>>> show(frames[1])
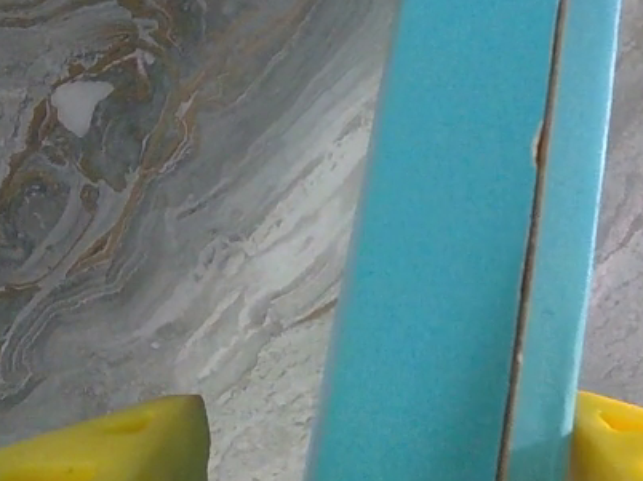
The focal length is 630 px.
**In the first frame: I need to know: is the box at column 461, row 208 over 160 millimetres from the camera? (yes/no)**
No

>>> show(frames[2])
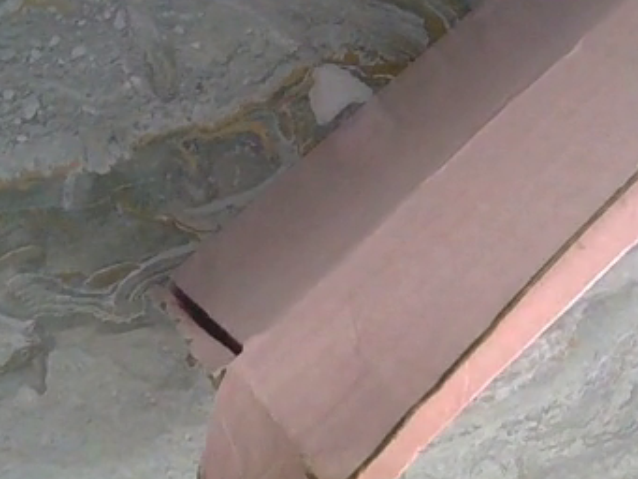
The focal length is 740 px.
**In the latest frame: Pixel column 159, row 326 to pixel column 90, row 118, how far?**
68 millimetres

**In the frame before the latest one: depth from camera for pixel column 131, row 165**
226 millimetres

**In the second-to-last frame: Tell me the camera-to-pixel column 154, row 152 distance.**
226 millimetres

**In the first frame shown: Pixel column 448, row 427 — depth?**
75 millimetres

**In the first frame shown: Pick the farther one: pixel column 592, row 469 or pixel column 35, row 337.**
Pixel column 35, row 337

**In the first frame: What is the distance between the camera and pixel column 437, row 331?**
77 millimetres

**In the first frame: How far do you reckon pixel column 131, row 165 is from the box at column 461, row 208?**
170 millimetres

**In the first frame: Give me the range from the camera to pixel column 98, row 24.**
225 millimetres

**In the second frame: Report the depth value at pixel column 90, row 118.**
225 millimetres

